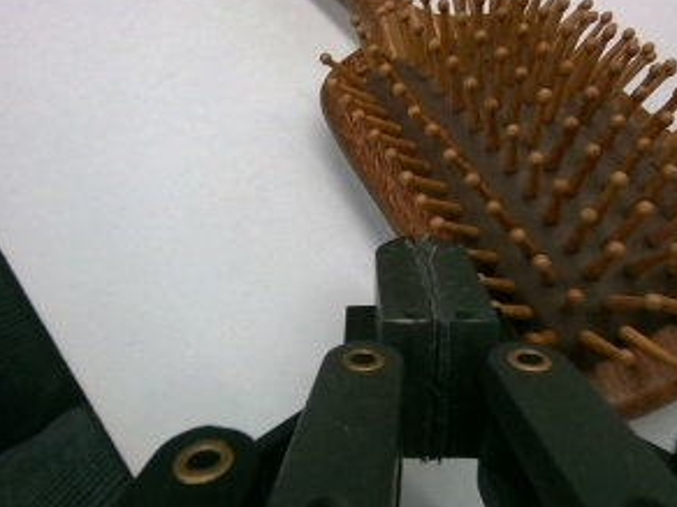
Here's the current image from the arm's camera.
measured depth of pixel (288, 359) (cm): 12.5
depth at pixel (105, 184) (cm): 16.0
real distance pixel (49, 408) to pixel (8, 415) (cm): 1.9
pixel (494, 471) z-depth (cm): 7.0
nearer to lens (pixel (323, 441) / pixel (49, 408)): pixel (323, 441)
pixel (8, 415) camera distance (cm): 28.2
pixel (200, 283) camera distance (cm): 13.9
